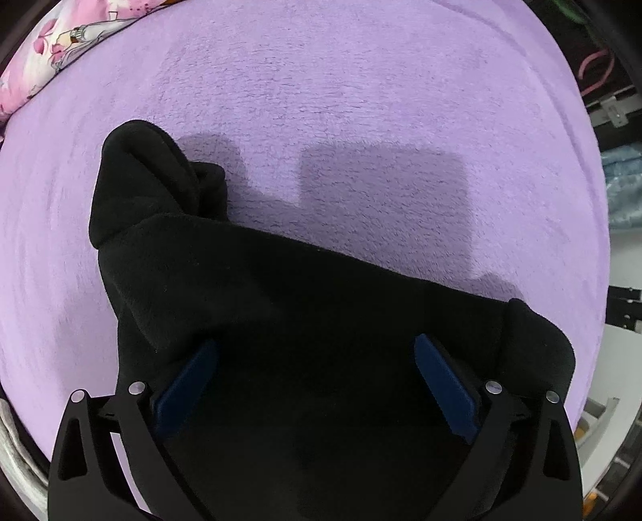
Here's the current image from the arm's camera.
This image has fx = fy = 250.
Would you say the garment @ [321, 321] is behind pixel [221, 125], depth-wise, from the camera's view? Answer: No.
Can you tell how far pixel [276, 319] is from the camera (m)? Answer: 0.114
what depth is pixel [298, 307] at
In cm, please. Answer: 11.6
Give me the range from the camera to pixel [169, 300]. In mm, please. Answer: 97
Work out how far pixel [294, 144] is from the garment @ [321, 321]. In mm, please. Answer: 109
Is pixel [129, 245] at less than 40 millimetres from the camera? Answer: No.
